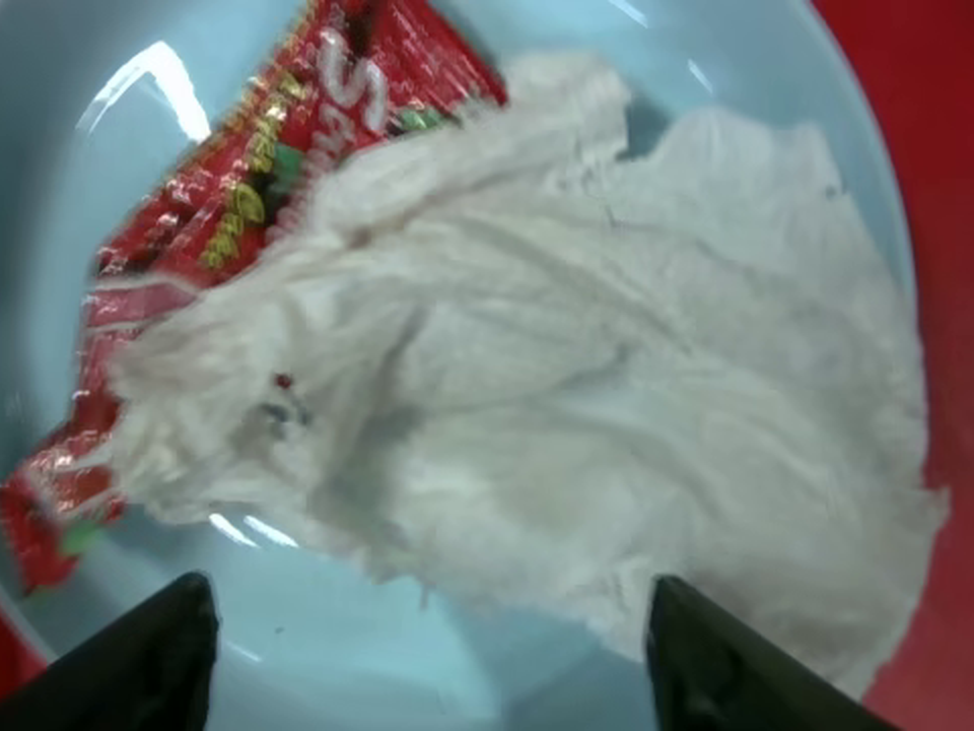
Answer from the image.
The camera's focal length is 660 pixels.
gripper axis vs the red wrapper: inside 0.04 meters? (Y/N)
N.

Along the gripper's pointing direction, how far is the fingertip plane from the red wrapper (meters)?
Approximately 0.050 meters.

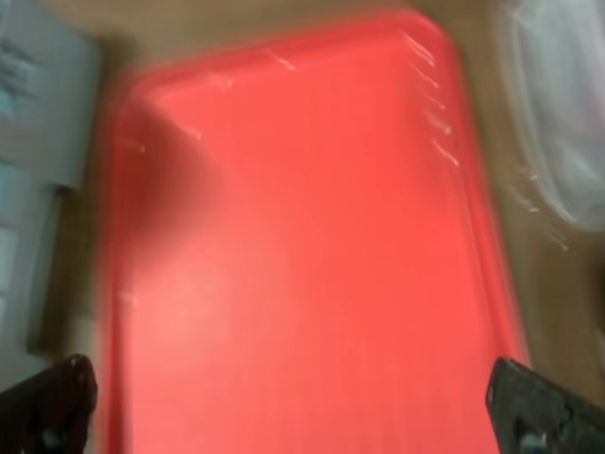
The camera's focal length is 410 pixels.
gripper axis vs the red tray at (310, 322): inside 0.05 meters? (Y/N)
N.

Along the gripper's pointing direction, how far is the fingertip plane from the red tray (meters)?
Approximately 0.176 meters.

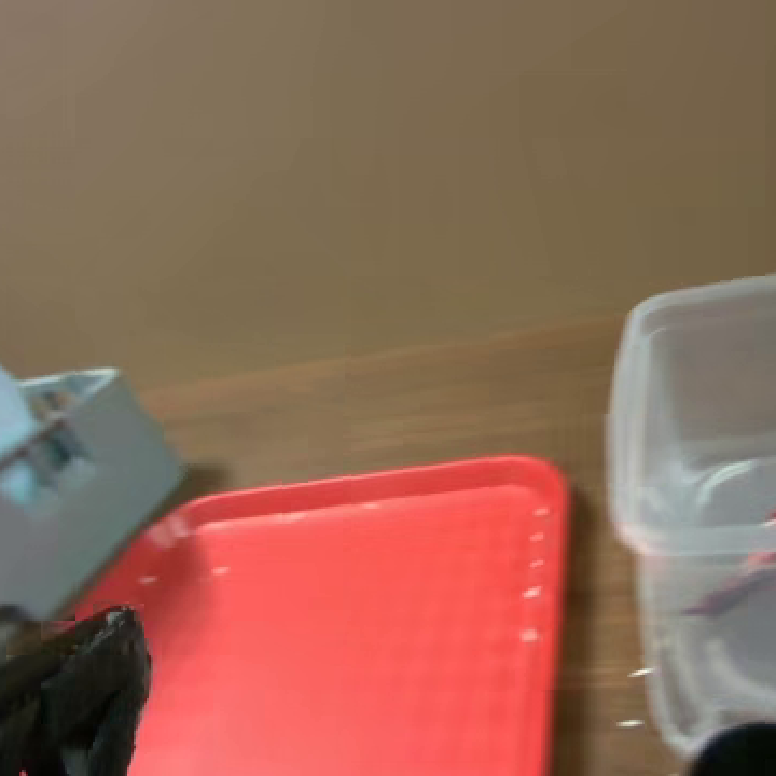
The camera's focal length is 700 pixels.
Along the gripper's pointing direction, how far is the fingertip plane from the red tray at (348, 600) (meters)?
Approximately 0.226 meters.

